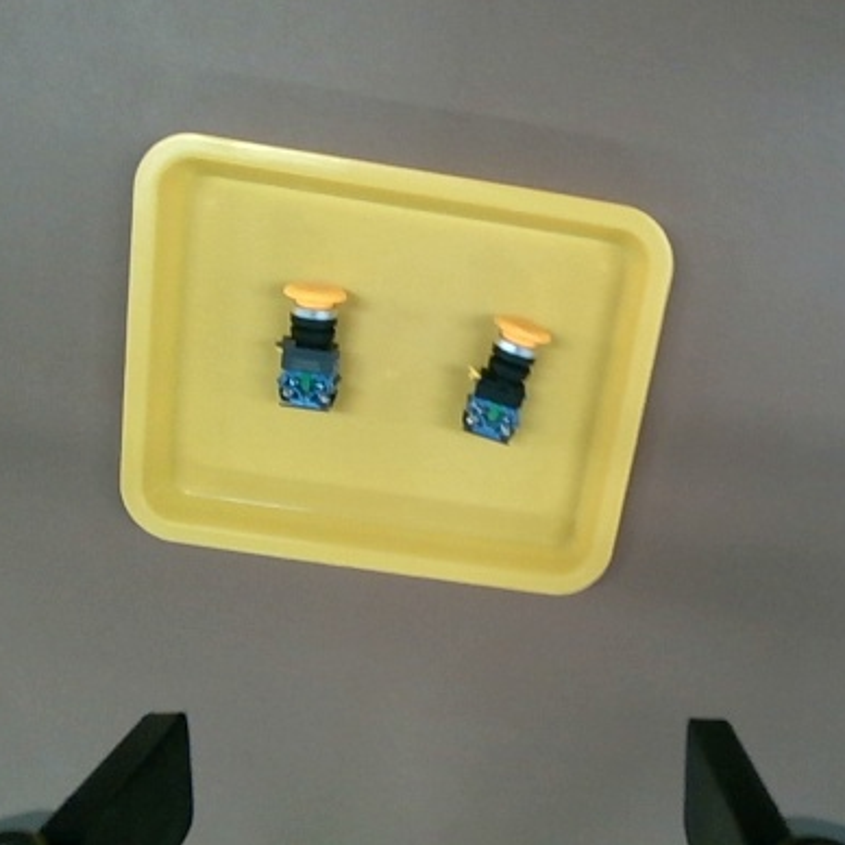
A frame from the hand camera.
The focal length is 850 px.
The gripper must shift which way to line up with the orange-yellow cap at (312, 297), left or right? left
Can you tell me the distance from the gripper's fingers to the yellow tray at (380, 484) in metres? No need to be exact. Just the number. 0.43
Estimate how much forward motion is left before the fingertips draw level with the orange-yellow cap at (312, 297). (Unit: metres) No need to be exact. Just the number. 0.38
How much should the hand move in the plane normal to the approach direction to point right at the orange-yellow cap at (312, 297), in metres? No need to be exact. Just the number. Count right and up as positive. -0.11, 0.10
